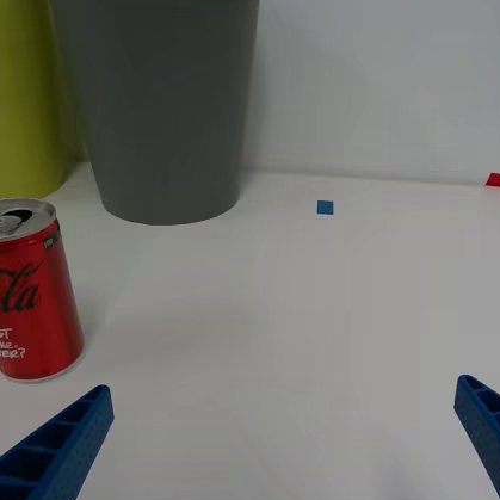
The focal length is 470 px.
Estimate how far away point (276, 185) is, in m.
0.605
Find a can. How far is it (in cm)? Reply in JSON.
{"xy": [41, 325], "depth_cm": 27.2}
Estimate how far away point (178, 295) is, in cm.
38.3
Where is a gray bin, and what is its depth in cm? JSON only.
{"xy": [161, 88], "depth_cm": 41.3}
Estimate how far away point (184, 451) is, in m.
0.256
